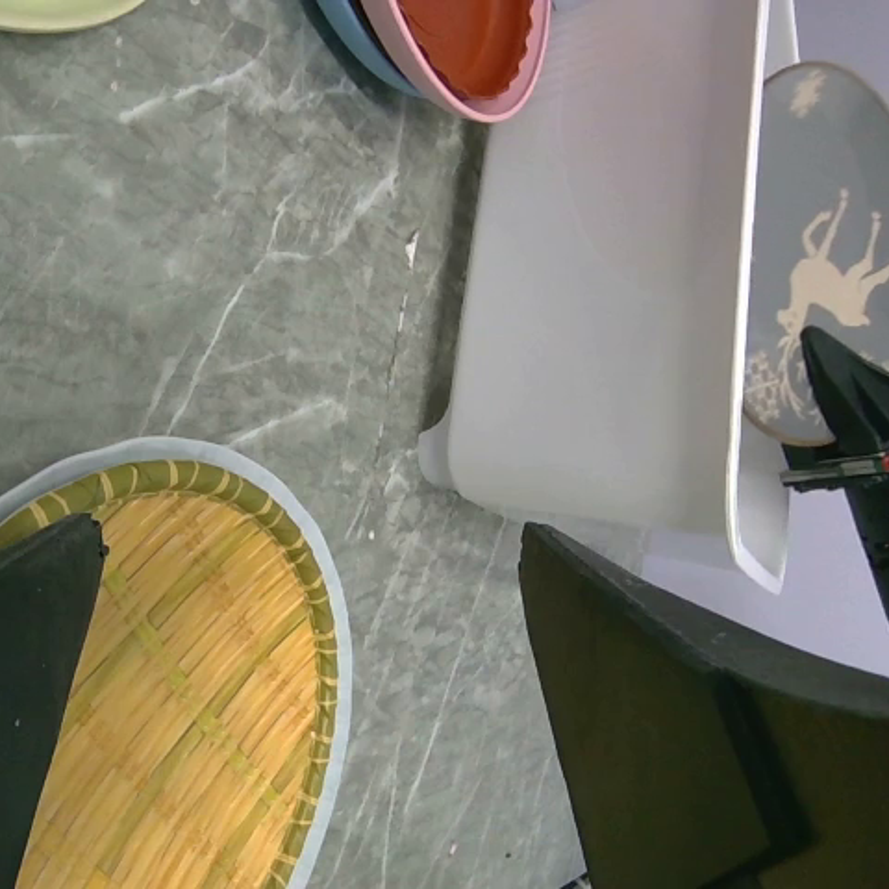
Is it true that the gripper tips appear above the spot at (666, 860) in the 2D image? Yes
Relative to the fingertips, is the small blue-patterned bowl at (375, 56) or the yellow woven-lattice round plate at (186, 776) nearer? The yellow woven-lattice round plate
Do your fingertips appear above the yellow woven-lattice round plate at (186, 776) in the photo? Yes
